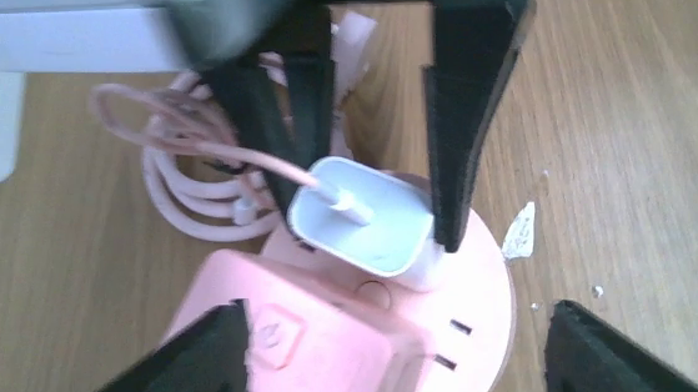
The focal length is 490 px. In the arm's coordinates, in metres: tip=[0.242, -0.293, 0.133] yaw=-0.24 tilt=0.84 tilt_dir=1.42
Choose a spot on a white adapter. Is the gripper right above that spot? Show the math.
White adapter: pixel (395, 247)
Going straight down, the gripper lands at: (408, 340)
Offset right in the image ~ -0.003 m
Offset up in the image ~ 0.024 m
Image right, in the arm's axes = (cos(yaw), sin(yaw)) = (cos(-0.24), sin(-0.24)) = (0.971, -0.238)
Image up, in the arm's axes = (-sin(yaw), cos(yaw)) = (0.238, 0.971)
Move = offset right * image right + offset up * image up = -0.003 * (0.971, -0.238) + 0.024 * (0.238, 0.971) = (0.003, 0.024) m
Target = tip + move = (0.242, -0.293) + (0.003, 0.024) = (0.245, -0.269) m
Length of the move = sqrt(0.003**2 + 0.024**2) = 0.024 m
Lined up (within 0.02 m)? 0.024 >= 0.02, so no
